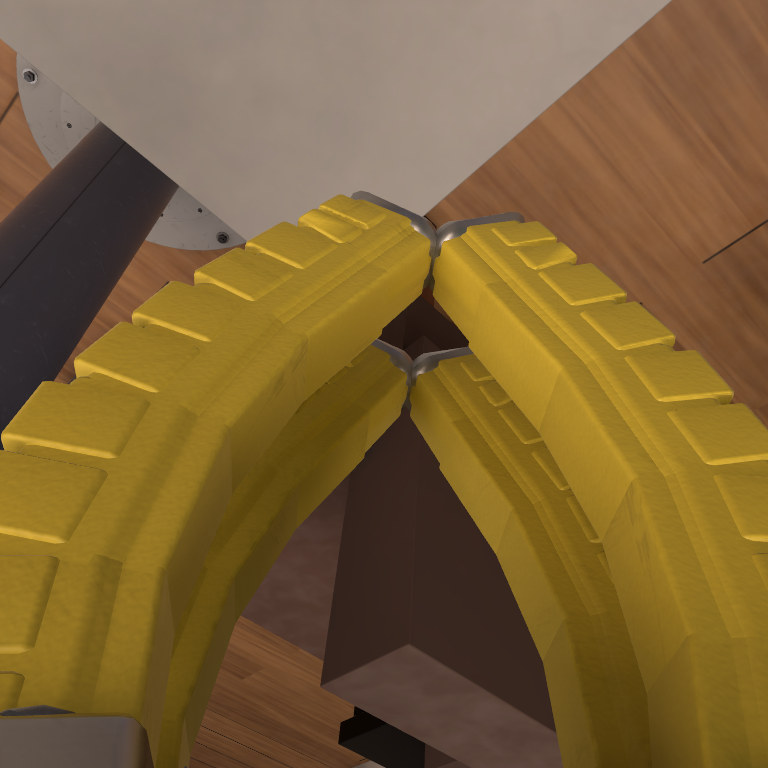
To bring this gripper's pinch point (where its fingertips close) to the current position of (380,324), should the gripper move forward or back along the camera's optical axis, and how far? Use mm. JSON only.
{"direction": "back", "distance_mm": 25}

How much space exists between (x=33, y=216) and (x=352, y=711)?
2415mm

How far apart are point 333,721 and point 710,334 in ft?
6.878

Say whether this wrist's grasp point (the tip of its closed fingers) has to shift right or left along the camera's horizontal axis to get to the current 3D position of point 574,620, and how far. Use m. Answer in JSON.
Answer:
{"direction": "right", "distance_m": 0.020}

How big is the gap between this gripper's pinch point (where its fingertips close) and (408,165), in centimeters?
47.6

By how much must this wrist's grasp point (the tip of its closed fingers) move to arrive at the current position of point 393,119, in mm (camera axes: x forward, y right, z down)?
(425, 0, -191)

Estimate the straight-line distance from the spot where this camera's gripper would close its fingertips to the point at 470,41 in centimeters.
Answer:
45.3

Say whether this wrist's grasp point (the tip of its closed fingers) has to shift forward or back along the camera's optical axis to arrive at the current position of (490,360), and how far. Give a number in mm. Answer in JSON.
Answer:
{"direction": "back", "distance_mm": 28}

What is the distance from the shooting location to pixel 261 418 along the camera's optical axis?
95 millimetres

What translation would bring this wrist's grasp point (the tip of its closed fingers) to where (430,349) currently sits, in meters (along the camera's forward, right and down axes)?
(0.840, 0.055, -0.032)

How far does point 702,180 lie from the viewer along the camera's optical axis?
1367mm

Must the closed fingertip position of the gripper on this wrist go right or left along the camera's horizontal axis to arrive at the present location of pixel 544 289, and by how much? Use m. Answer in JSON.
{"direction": "right", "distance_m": 0.018}

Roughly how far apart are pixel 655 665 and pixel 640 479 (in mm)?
21

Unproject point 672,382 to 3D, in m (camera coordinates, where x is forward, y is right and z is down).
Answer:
(0.099, 0.039, 0.000)

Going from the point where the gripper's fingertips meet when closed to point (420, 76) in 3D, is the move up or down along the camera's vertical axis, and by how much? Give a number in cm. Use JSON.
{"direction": "up", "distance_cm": 21.5}

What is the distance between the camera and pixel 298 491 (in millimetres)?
122

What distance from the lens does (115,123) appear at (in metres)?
0.588

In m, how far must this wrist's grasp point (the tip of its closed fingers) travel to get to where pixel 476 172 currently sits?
1.310

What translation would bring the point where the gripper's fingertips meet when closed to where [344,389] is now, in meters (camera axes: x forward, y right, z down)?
(-0.009, -0.015, 0.015)

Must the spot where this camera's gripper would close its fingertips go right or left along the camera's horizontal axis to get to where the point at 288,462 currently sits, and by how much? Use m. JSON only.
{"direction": "left", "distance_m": 0.023}
